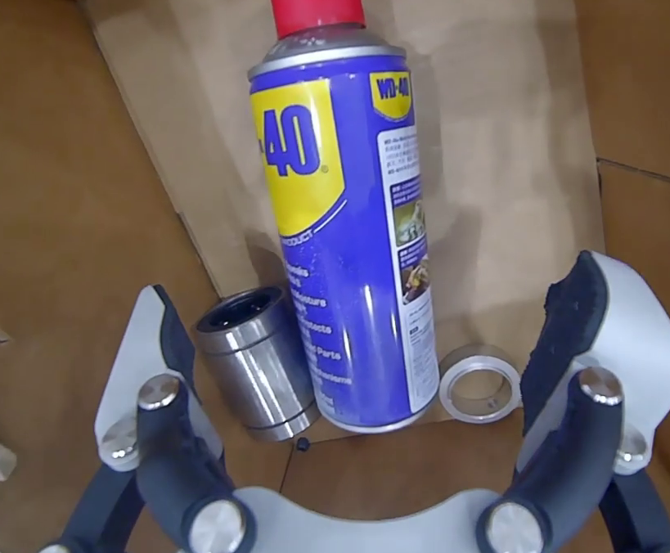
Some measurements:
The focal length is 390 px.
(1) From where the camera stands, is the spot at pixel column 660, row 536 or the spot at pixel column 384, row 510 closer?
Options: the spot at pixel column 660, row 536 | the spot at pixel column 384, row 510
Solution: the spot at pixel column 660, row 536
(2) Tell me how far into the scene the short steel cylinder @ column 253, row 361 sits, measured from the camera.
Options: 2.4 cm | 19.7 cm | 9.7 cm | 4.8 cm
Solution: 19.7 cm
(3) Please verify whether the lens is less than 9 cm from the spot at pixel column 422, row 12.
Options: Yes | No
Solution: No
(4) Tell me which of the spot at pixel column 630, row 488 and the spot at pixel column 412, row 267 sits nearer to the lens.
Options: the spot at pixel column 630, row 488 | the spot at pixel column 412, row 267
Solution: the spot at pixel column 630, row 488
(5) Distance of the spot at pixel column 278, row 190 from the lens?
Options: 30.1 cm | 15.1 cm | 59.9 cm | 7.6 cm
Solution: 15.1 cm
